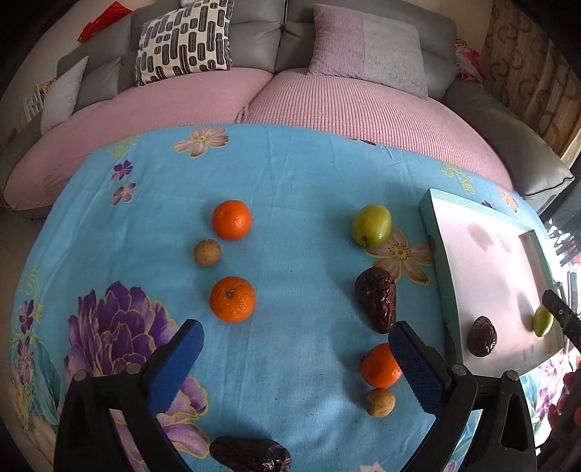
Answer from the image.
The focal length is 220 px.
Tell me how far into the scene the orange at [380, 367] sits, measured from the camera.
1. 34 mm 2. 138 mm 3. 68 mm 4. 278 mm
2
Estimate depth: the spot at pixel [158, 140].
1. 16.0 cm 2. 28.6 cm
2
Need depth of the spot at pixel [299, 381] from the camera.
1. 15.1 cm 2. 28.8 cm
1
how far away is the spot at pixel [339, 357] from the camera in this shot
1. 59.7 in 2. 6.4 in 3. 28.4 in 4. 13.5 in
2
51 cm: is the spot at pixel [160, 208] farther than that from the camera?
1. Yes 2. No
2
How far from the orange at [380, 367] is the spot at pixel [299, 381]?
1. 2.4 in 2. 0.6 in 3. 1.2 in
1
